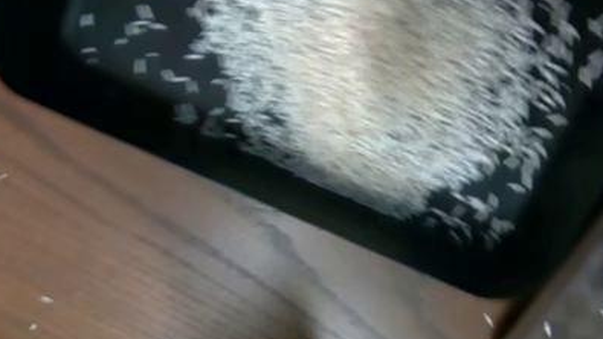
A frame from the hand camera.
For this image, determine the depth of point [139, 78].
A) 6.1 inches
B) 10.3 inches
B
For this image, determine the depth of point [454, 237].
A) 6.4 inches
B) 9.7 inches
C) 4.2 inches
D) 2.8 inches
B
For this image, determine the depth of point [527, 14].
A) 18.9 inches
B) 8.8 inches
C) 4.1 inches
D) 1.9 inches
B
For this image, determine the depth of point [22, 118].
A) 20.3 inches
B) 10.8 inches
B
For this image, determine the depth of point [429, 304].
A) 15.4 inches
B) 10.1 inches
B
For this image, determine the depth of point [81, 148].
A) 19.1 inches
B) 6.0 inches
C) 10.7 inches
C
